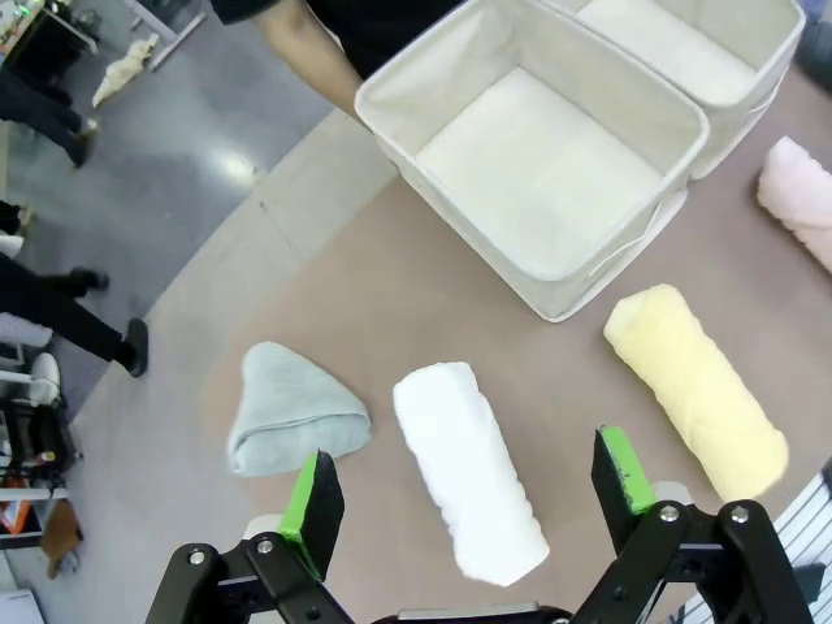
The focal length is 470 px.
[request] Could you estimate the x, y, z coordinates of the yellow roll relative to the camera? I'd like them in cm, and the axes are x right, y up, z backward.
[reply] 20.7, -1.3, -37.1
